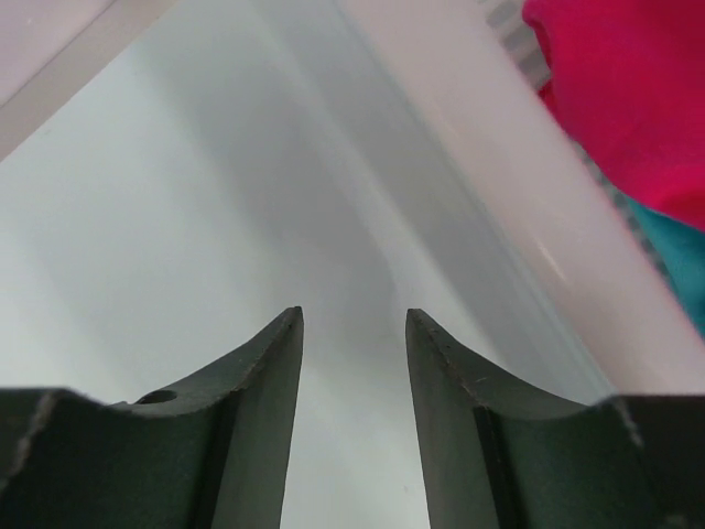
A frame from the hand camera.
Does point x=228, y=452 fall at a range of less than 0.03 m from the camera?
(A) No (B) Yes
=> (A)
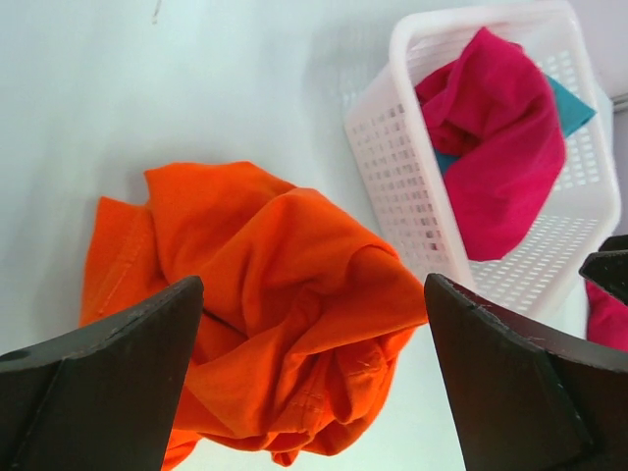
Does point x=110, y=376 fall at a range of less than 0.2 m from the camera?
(A) Yes (B) No
=> (A)
